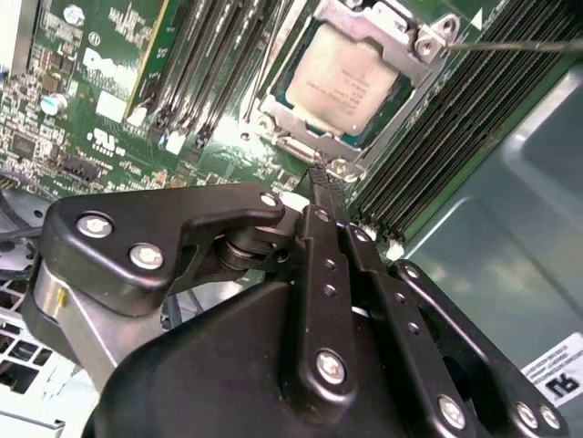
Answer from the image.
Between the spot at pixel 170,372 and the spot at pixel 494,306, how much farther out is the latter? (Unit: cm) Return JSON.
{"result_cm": 10.1}
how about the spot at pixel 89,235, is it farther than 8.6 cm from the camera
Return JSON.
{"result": false}
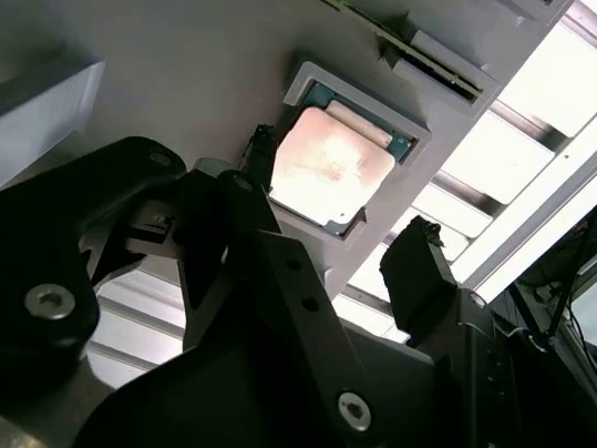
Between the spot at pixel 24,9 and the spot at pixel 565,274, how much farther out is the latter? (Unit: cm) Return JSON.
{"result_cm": 100.7}
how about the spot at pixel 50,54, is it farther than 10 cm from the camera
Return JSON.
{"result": true}
